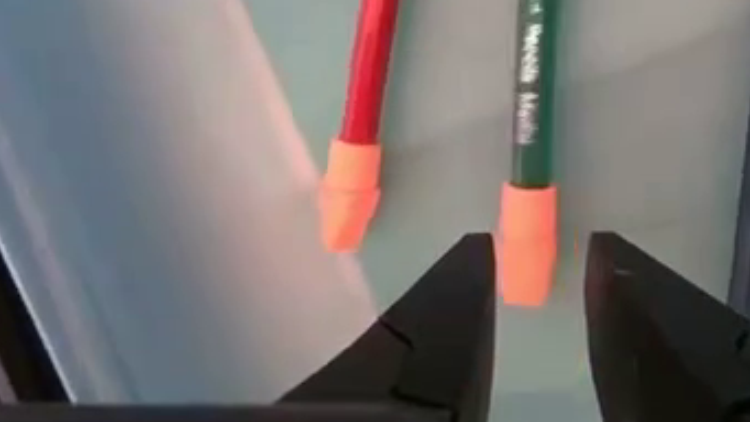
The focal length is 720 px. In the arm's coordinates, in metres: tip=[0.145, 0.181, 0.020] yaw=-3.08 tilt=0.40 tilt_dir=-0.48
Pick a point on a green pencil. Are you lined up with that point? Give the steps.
Green pencil: pixel (528, 192)
Going straight down, the gripper lands at: (581, 231)
Error right in the picture ~ -0.008 m
Error up in the picture ~ 0.009 m
Picture right, in the arm's axes = (cos(yaw), sin(yaw)) = (cos(-3.08), sin(-3.08)) = (-0.998, -0.062)
Picture up, in the arm's axes = (-sin(yaw), cos(yaw)) = (0.062, -0.998)
Move = error right * picture right + error up * picture up = -0.008 * (-0.998, -0.062) + 0.009 * (0.062, -0.998) = (0.009, -0.008) m
Goal = tip + move = (0.145, 0.181) + (0.009, -0.008) = (0.154, 0.173) m
Length of the move = sqrt(0.009**2 + (-0.008)**2) = 0.012 m
Lined up (within 0.02 m)? 0.012 < 0.02, so yes
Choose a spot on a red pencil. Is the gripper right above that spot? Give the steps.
Red pencil: pixel (348, 198)
Going straight down, the gripper lands at: (581, 231)
Error right in the picture ~ -0.046 m
Error up in the picture ~ 0.005 m
Picture right, in the arm's axes = (cos(yaw), sin(yaw)) = (cos(-3.08), sin(-3.08)) = (-0.998, -0.062)
Picture up, in the arm's axes = (-sin(yaw), cos(yaw)) = (0.062, -0.998)
Move = error right * picture right + error up * picture up = -0.046 * (-0.998, -0.062) + 0.005 * (0.062, -0.998) = (0.046, -0.002) m
Goal = tip + move = (0.145, 0.181) + (0.046, -0.002) = (0.191, 0.179) m
Length of the move = sqrt(0.046**2 + (-0.002)**2) = 0.046 m
Lined up (within 0.02 m)? 0.046 >= 0.02, so no
